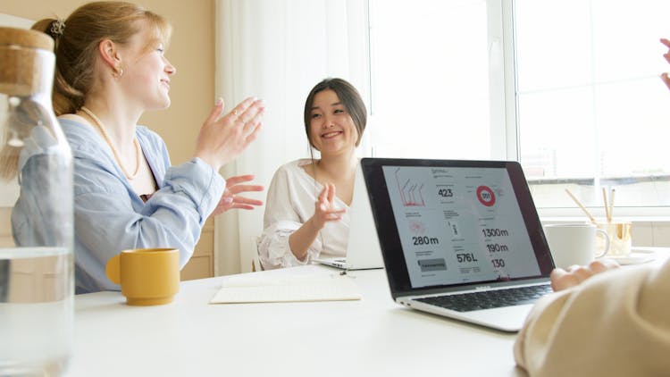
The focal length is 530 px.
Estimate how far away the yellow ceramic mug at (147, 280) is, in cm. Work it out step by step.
Endpoints: (105, 273), (180, 273)
Actual size ≈ 11.9 cm
Size in the image = 180 - 105 = 75 px
Distance from the camera = focal length · actual size / size in the image = 530 · 11.9 / 75 = 84.1 cm
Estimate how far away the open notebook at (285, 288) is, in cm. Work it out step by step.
Endpoints: (212, 296), (360, 292)
Actual size ≈ 26.6 cm
Size in the image = √((360 - 212)² + (296 - 292)²) = 148 px
Distance from the camera = focal length · actual size / size in the image = 530 · 26.6 / 148 = 95.3 cm
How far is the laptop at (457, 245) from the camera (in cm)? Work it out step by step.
Endpoints: (379, 248), (550, 248)
Actual size ≈ 27.3 cm
Size in the image = 550 - 379 = 171 px
Distance from the camera = focal length · actual size / size in the image = 530 · 27.3 / 171 = 84.6 cm
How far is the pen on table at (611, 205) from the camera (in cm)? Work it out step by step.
Endpoints: (612, 188), (609, 221)
Actual size ≈ 8.5 cm
Size in the image = √((612 - 609)² + (221 - 188)²) = 33 px
Distance from the camera = focal length · actual size / size in the image = 530 · 8.5 / 33 = 136.5 cm
